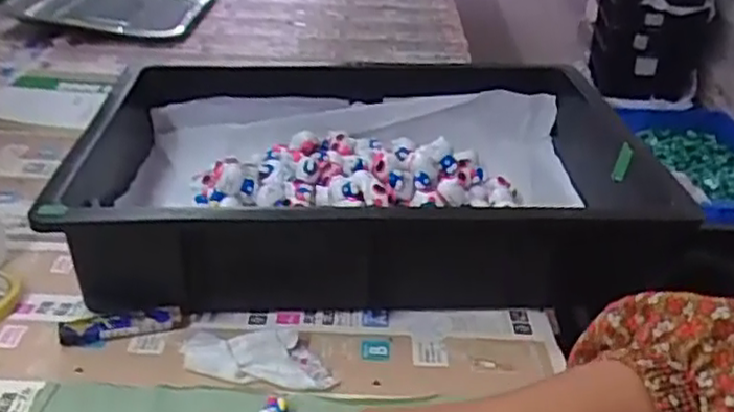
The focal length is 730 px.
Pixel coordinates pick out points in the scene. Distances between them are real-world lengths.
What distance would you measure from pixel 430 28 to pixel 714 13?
1.799m

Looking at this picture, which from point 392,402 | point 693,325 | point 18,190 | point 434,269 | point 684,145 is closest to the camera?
point 693,325

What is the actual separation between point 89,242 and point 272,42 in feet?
2.300

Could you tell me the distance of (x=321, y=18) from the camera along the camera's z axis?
1206mm

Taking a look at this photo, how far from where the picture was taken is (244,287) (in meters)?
0.518

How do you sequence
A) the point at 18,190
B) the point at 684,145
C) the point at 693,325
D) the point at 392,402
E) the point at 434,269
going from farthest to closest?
1. the point at 684,145
2. the point at 18,190
3. the point at 434,269
4. the point at 392,402
5. the point at 693,325

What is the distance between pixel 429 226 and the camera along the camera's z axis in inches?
18.86

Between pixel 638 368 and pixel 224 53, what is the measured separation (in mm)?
857

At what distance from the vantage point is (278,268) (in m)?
0.507

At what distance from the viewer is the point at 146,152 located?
713 millimetres

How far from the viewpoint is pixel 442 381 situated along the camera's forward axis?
48.0 centimetres

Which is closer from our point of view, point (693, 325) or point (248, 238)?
point (693, 325)

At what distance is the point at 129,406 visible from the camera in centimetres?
44.8

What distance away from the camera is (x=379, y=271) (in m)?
0.510

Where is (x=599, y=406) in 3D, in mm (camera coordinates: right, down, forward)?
(100, 86, 314)

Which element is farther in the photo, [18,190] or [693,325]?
[18,190]

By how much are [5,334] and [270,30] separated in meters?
0.746

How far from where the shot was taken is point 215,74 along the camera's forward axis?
71.6cm

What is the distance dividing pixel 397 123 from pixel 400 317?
11.03 inches

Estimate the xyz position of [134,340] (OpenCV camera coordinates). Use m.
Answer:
(-0.157, 0.090, 0.493)

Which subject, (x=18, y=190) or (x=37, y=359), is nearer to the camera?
(x=37, y=359)

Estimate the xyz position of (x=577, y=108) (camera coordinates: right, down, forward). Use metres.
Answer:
(0.219, -0.102, 0.762)

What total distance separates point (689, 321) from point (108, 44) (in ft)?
2.996
